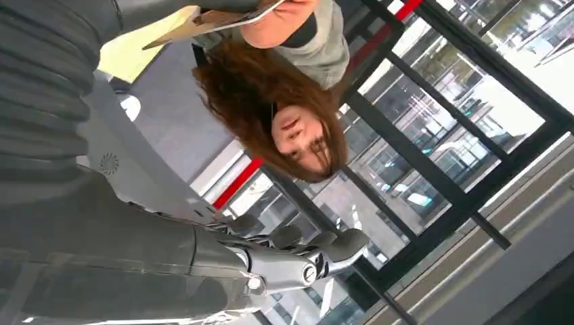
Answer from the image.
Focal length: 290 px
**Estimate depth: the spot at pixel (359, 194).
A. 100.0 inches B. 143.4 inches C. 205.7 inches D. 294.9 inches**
B

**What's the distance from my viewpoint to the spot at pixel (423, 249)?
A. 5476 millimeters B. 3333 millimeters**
B

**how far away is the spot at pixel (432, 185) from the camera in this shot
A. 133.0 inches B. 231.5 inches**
A

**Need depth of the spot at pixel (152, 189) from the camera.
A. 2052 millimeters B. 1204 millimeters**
B

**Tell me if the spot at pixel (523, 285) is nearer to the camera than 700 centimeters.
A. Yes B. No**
A

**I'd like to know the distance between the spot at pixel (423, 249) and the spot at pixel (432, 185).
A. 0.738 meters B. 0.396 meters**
A

